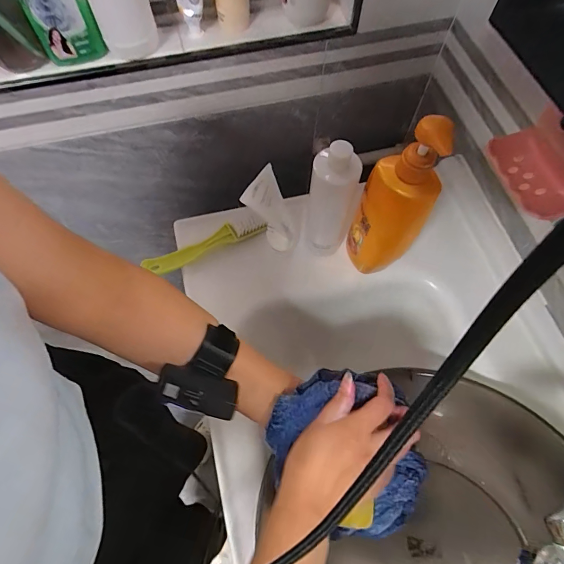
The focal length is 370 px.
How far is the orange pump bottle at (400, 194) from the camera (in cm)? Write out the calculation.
Edge pixels: (442, 115), (362, 273)
Real span across the line of sight ≈ 23.0 cm
Apparent span = √((442 - 362)² + (273 - 115)²) = 177 px
Distance = focal length · real span / apparent span = 370 · 23.0 / 177 = 48.1 cm
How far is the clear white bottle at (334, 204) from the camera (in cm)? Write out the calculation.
Edge pixels: (343, 139), (319, 254)
Real span across the line of sight ≈ 16.8 cm
Apparent span = √((343 - 319)² + (254 - 139)²) = 117 px
Distance = focal length · real span / apparent span = 370 · 16.8 / 117 = 53.1 cm
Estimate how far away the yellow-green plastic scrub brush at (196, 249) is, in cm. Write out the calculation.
Edge pixels: (149, 271), (260, 223)
Real span across the line of sight ≈ 19.4 cm
Apparent span = √((260 - 149)² + (271 - 223)²) = 121 px
Distance = focal length · real span / apparent span = 370 · 19.4 / 121 = 59.3 cm
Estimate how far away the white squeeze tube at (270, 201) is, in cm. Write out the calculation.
Edge pixels: (258, 174), (288, 250)
Real span across the line of sight ≈ 11.8 cm
Apparent span = √((288 - 258)² + (250 - 174)²) = 82 px
Distance = focal length · real span / apparent span = 370 · 11.8 / 82 = 53.2 cm
